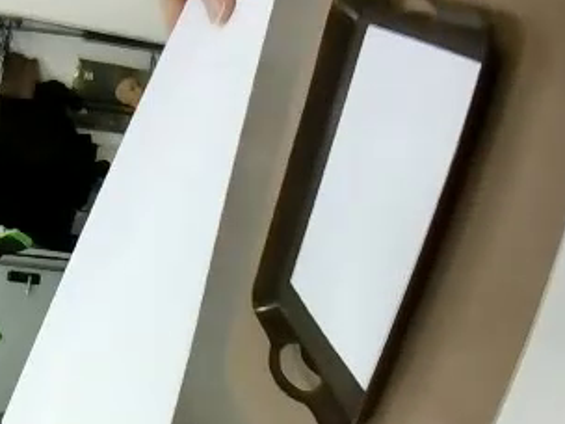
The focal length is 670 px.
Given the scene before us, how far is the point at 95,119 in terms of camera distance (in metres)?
4.075

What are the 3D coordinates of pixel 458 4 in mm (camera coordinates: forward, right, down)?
(502, 141, -163)

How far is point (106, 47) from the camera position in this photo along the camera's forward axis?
396.4 centimetres

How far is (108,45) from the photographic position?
3.961 metres

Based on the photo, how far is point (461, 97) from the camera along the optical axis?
0.519 m

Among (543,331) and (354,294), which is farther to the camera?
(354,294)

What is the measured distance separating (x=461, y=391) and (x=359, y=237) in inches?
7.96

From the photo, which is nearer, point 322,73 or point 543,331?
point 543,331

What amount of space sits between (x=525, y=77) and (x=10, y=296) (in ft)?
14.580

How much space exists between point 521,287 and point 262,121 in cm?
308.6

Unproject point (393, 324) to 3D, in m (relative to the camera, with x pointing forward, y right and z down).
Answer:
(0.525, 0.089, 0.087)

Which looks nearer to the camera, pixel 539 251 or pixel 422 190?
pixel 539 251

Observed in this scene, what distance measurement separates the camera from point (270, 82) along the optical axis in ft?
11.314

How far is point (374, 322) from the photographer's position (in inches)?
23.38

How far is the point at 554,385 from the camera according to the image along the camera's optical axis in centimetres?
39.4

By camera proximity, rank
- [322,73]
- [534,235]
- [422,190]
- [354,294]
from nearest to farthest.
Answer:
[534,235] < [422,190] < [354,294] < [322,73]

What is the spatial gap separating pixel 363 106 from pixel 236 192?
306.6 cm

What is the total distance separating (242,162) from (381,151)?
10.177 feet

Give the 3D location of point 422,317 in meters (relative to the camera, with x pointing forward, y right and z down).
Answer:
(0.539, 0.116, 0.083)

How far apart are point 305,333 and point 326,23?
33.4 centimetres

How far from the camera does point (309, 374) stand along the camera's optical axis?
2.240ft

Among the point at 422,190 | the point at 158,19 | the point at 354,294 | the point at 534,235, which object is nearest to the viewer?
the point at 534,235

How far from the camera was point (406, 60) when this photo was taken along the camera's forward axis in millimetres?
601
